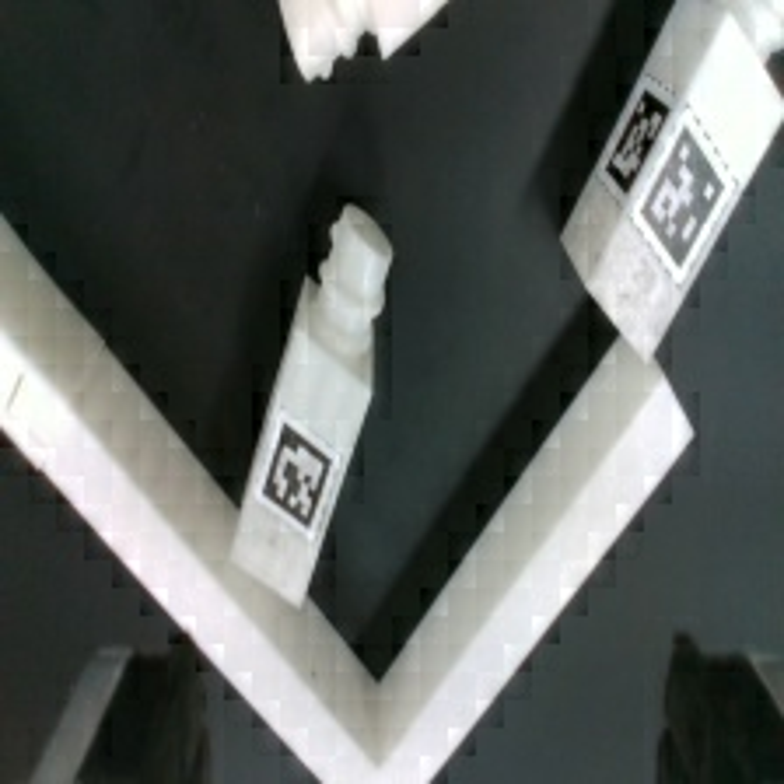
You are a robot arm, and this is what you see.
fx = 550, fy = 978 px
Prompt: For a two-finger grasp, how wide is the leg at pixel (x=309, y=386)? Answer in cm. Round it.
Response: Approx. 3 cm

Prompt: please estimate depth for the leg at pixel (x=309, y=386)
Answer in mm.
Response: Approx. 195 mm

